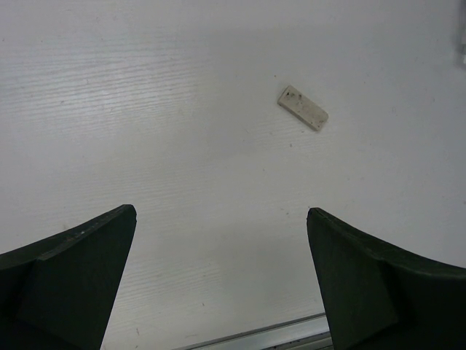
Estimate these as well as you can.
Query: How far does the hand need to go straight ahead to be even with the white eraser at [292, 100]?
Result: around 167 millimetres
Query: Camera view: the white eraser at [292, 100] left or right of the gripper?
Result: right
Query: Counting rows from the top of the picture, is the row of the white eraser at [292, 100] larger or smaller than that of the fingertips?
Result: smaller
